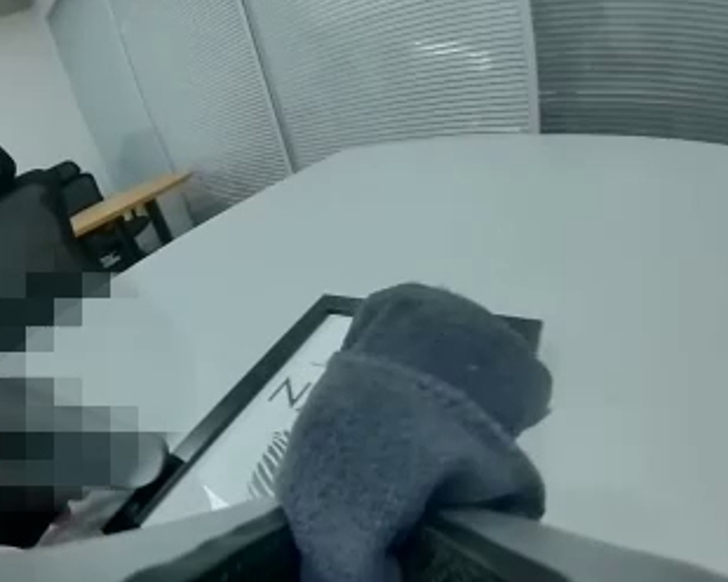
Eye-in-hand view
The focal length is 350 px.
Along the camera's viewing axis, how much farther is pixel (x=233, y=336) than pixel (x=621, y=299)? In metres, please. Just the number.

0.059

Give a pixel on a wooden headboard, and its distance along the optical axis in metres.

wooden headboard not found

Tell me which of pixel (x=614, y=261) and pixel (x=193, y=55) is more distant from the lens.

pixel (x=193, y=55)

